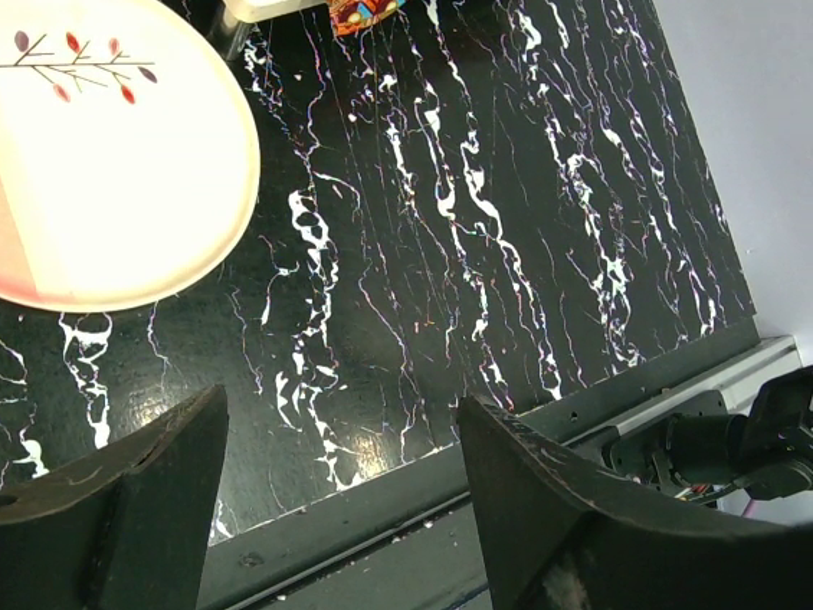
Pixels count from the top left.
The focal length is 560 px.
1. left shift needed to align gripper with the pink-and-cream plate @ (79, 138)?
yes
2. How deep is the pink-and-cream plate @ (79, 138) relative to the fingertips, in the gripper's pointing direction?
Still 20.4 cm.
